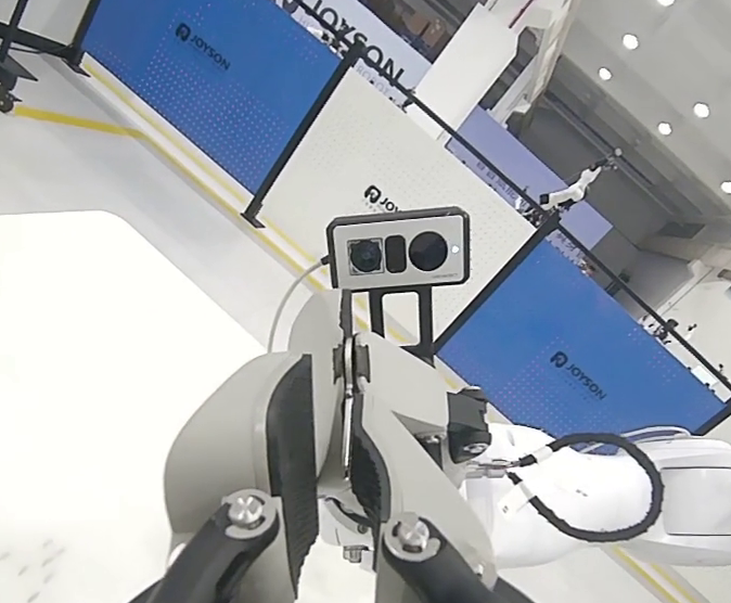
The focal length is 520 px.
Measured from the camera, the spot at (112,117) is 3.2 m away.
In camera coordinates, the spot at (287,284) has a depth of 3.1 m.
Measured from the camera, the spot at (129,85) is 3.4 m away.
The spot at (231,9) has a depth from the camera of 3.2 m.
